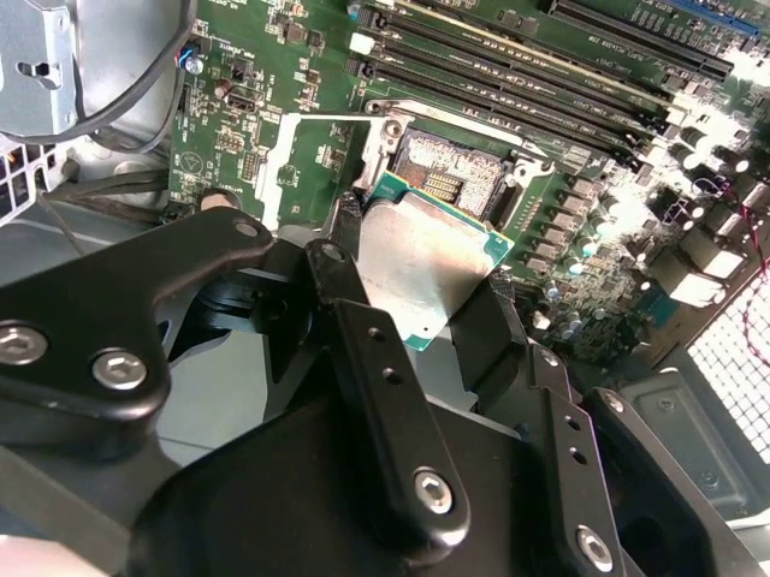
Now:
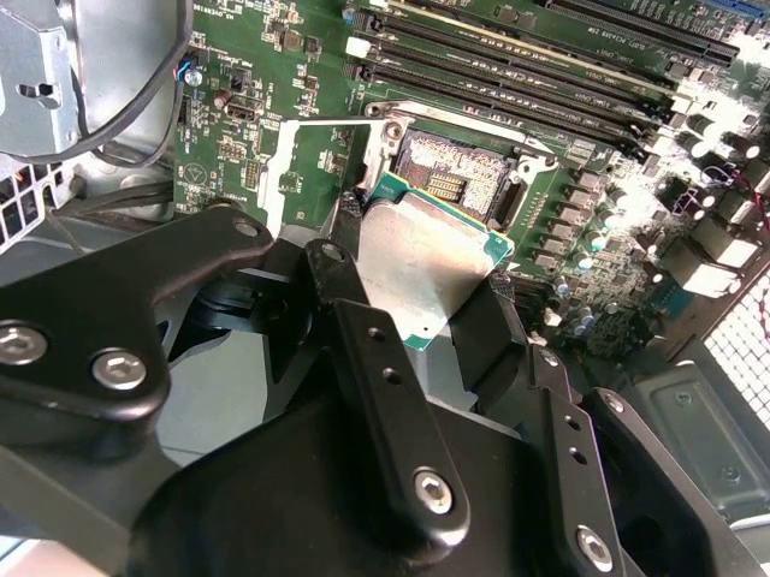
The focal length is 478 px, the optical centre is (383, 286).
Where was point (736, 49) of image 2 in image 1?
[731, 65]
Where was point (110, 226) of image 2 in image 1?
[101, 212]
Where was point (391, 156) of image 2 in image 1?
[389, 154]
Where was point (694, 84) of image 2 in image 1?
[689, 97]
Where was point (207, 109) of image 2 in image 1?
[207, 99]
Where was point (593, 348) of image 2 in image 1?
[580, 352]
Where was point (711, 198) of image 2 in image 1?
[700, 210]
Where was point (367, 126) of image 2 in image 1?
[367, 123]
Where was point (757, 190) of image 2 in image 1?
[745, 203]
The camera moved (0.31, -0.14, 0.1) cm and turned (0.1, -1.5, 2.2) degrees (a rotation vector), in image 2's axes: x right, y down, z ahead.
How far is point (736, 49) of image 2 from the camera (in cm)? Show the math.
Same point in image 1: (731, 65)
Lens distortion: small
With the camera's turn undone = (731, 65) rotated by (-0.1, 1.5, -2.2) degrees = (741, 48)
Disparity in x = 741 − 736 = 5 px, too small to triangulate
Depth ≈ 20.7 cm
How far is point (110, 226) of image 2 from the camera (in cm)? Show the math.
Same point in image 1: (101, 212)
Lens distortion: small
With the camera's turn undone = (101, 212) rotated by (-0.1, 1.5, -2.2) degrees = (115, 224)
Disparity in x = 115 − 110 = 5 px, too small to triangulate
Depth ≈ 29.3 cm
